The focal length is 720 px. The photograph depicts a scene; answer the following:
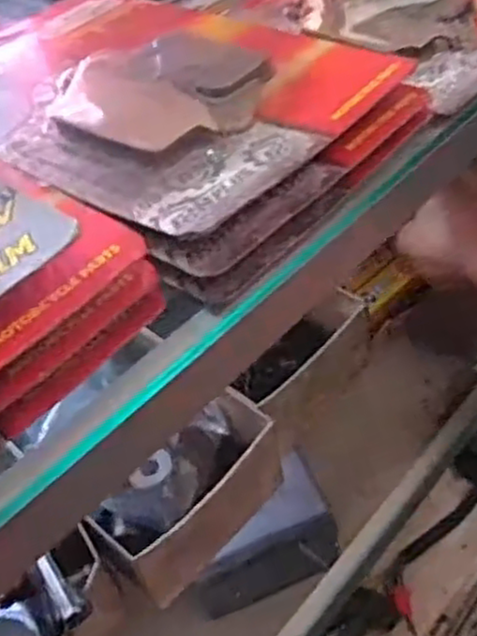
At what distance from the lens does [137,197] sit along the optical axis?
8.15 inches

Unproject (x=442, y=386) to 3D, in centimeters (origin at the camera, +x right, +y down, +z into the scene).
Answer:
(20.1, 6.6, 69.5)

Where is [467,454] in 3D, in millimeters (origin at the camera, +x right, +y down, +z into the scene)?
(201, 118, 624)

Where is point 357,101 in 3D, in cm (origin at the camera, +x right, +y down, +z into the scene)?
(3.9, -7.0, 22.6)

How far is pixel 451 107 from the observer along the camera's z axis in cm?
24.9

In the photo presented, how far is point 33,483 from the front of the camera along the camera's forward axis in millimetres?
170

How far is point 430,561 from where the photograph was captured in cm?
59.9

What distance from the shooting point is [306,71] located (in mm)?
246

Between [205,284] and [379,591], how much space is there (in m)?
0.45

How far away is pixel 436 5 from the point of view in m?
0.30

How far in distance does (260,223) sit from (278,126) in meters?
0.04

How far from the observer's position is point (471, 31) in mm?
284

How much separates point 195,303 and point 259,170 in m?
0.04

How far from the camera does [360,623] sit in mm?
555

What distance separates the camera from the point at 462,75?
26.4 cm
